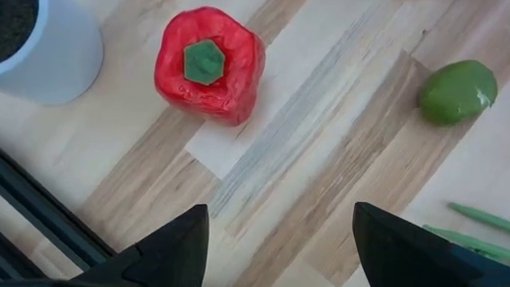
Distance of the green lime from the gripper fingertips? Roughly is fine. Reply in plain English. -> Straight-line range from the fingertips to the green lime: 8 inches.
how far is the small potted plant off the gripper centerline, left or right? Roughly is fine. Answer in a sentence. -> The TCP must translate sideways to align with the small potted plant, by 7 inches left.
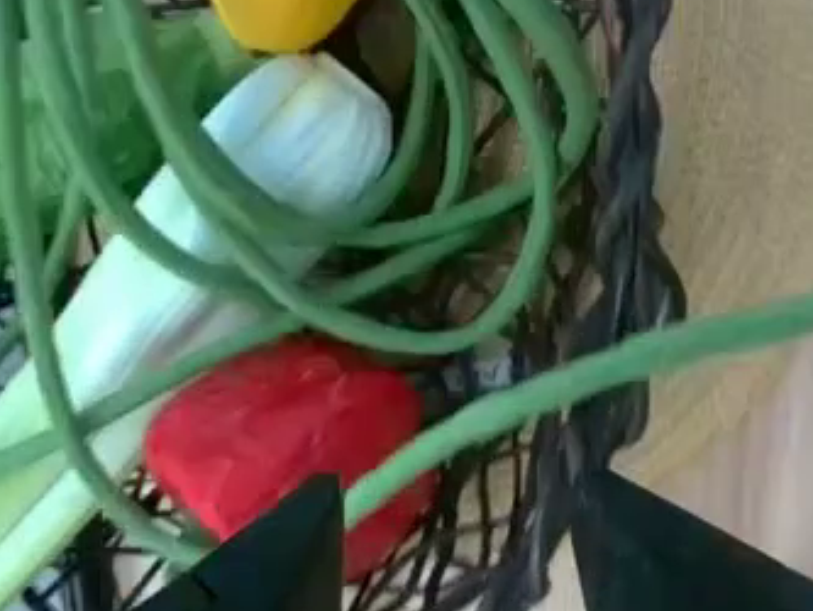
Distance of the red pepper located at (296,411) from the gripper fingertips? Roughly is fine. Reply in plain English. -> Straight-line range from the fingertips to the red pepper located at (296,411): 5 inches.
